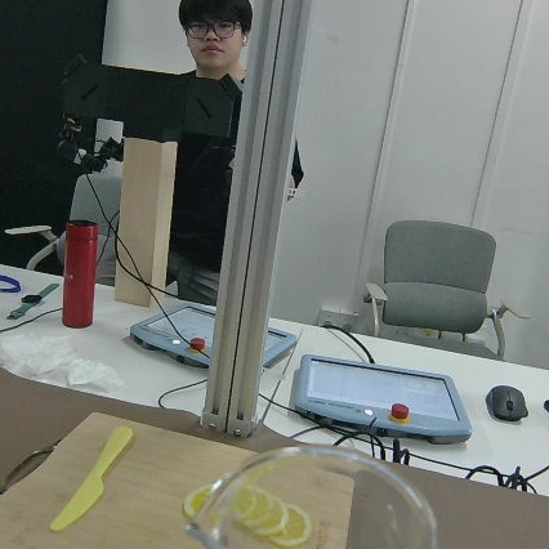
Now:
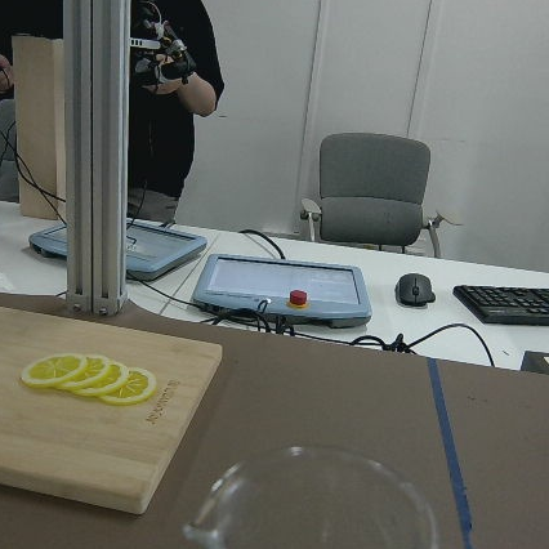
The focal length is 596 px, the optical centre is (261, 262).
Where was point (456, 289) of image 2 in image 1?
[548, 403]
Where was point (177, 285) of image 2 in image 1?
[273, 387]
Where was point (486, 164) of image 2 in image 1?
out of view
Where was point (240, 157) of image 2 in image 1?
[304, 237]
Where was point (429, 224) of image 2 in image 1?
[493, 314]
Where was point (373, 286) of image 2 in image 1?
[464, 397]
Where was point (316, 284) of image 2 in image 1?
[411, 394]
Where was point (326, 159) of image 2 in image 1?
[392, 244]
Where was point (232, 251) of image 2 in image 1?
[322, 351]
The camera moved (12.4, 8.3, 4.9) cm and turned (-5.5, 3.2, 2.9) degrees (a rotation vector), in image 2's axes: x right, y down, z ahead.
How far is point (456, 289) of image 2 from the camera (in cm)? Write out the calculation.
In image 1: (548, 403)
Lens distortion: small
Without the rotation = (548, 403) rotated by (5.5, -3.2, -2.9) degrees = (509, 328)
Disparity in x = 509 - 456 = 53 px
Pixels from centre = 509 - 261 = 248 px
Depth = (focal length * move right - pixels from centre * move ahead) / disparity = (596 * 12.4 - 248 * 4.9) / 53 = (7390.4 - 1215.2) / 53 = 6175.2 / 53 = 116.5 cm
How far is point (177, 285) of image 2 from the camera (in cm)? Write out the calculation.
In image 1: (273, 387)
Lens distortion: small
Without the rotation = (273, 387) rotated by (5.5, -3.2, -2.9) degrees = (245, 328)
Disparity in x = 245 - 177 = 68 px
Pixels from centre = 245 - 261 = -16 px
Depth = (focal length * move right - pixels from centre * move ahead) / disparity = (596 * 12.4 - (-16) * 4.9) / 68 = (7390.4 - (-78.4)) / 68 = 7468.8 / 68 = 109.8 cm
